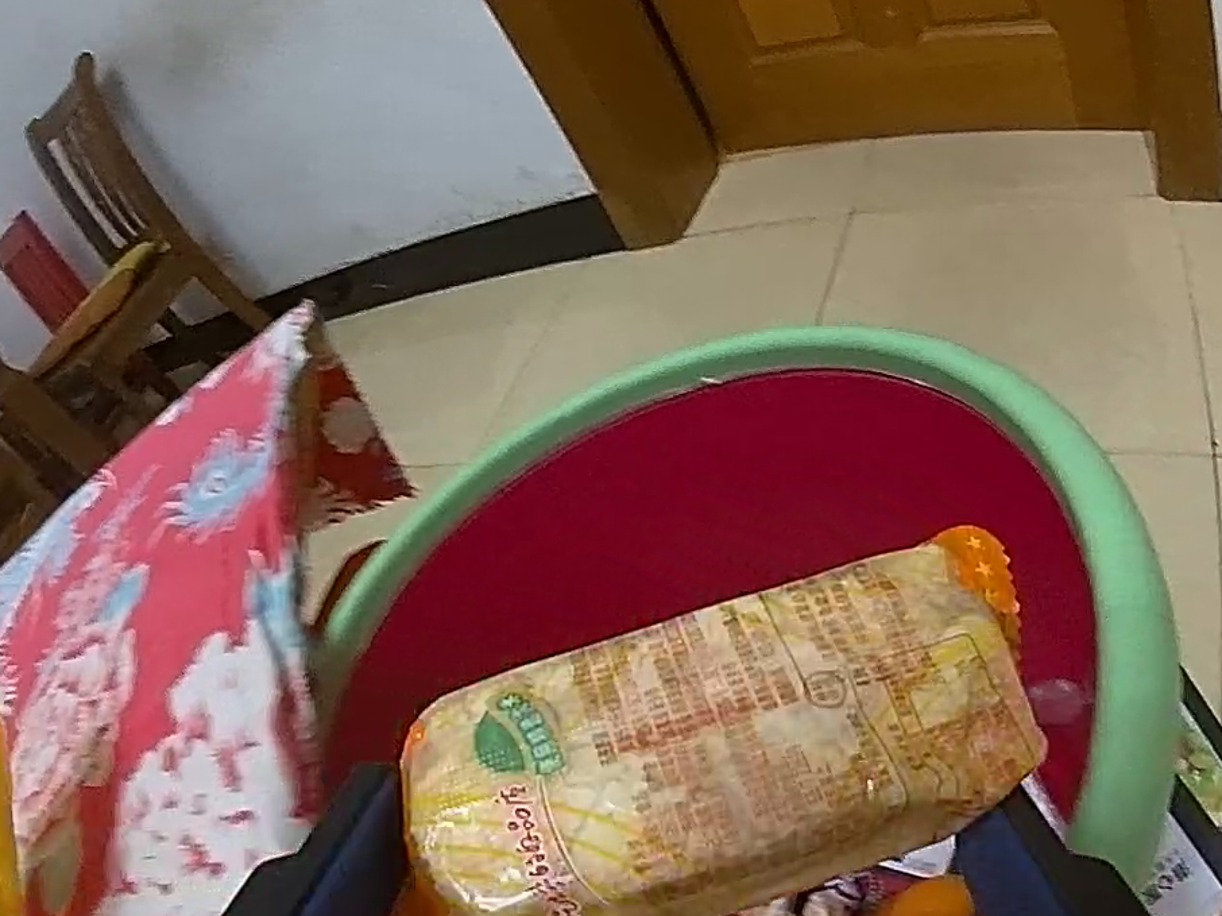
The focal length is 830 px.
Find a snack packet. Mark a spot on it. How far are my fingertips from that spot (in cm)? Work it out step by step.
Where the fingertips would meet: pixel (696, 784), depth ≈ 12.9 cm
Snack packet: pixel (623, 791), depth ≈ 10.2 cm
Ahead = object depth - fingertip depth = 10.2 - 12.9 = -2.7 cm
Right of the fingertips ≈ -0.9 cm
Down from the fingertips ≈ -0.7 cm
Distance = √(ahead² + right² + down²) = √((-2.7)² + (-0.9)² + (-0.7)²) = 2.9 cm
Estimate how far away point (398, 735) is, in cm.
26.9
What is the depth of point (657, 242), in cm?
136.5
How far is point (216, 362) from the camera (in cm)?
196.2
